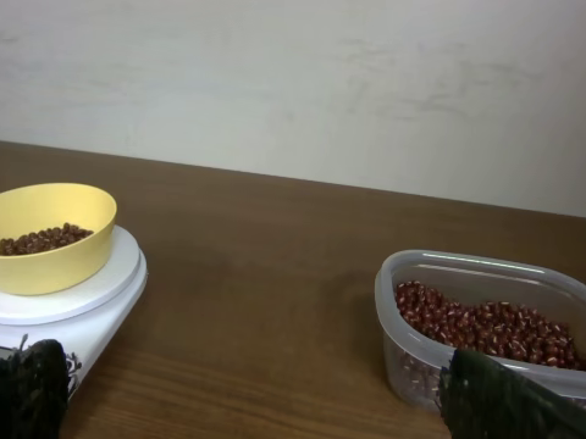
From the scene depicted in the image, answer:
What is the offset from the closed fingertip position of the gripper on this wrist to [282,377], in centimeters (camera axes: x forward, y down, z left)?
(20.4, 8.4, 0.0)

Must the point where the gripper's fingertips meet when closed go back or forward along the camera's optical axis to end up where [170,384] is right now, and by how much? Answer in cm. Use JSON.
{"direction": "forward", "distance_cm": 18.6}

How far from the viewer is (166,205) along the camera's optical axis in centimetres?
51.4

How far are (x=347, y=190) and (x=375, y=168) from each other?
53 millimetres

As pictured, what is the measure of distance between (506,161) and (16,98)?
2.526 ft

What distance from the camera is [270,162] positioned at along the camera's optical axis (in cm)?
62.2

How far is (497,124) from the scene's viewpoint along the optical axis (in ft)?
1.836

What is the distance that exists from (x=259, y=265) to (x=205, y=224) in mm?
102

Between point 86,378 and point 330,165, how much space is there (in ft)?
1.454

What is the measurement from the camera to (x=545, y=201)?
1.972 feet

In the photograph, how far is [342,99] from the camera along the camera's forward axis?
0.566 meters

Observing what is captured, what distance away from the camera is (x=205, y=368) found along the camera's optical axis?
29.7cm

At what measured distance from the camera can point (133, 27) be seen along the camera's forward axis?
551 mm

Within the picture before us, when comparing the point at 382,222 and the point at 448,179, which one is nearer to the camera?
the point at 382,222

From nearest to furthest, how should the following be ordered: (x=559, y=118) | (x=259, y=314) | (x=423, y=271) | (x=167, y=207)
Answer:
(x=423, y=271)
(x=259, y=314)
(x=167, y=207)
(x=559, y=118)

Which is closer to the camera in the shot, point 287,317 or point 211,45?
point 287,317

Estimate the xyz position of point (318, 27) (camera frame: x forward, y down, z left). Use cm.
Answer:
(52.7, -25.5, -3.2)

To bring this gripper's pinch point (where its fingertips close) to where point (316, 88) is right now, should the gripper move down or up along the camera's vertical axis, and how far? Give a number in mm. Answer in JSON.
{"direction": "up", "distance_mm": 220}

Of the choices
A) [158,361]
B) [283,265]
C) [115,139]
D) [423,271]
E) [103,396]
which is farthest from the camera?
[115,139]

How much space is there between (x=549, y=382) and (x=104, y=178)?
1.837 feet

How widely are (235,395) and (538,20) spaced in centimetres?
54.3

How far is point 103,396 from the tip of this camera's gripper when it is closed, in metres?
0.229

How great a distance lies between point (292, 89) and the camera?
567 mm

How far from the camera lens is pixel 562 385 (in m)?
0.239

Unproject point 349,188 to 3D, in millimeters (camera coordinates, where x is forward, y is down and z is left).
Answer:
(617, -48, -86)

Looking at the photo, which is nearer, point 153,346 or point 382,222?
point 153,346

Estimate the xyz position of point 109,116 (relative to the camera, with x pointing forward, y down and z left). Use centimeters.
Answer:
(61.7, -16.7, 29.7)
